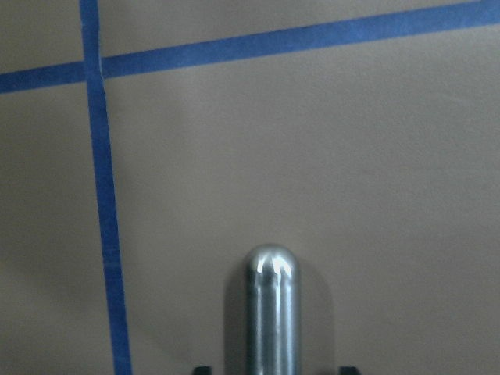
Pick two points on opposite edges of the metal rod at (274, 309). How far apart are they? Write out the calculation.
True size ≈ 2.2 cm
Opposite edges: (247, 310), (299, 309)
Apparent size = sqrt((299 - 247)^2 + (310 - 309)^2) = 52 px
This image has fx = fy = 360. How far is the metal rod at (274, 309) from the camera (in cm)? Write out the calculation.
Distance = focal length * true size / apparent size = 360 * 2.2 / 52 = 15.2 cm
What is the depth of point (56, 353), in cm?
18.5
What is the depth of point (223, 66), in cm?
15.9
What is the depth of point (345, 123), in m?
0.15
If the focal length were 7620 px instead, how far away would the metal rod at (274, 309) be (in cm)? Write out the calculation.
Distance = focal length * true size / apparent size = 7620 * 2.2 / 52 = 322.4 cm
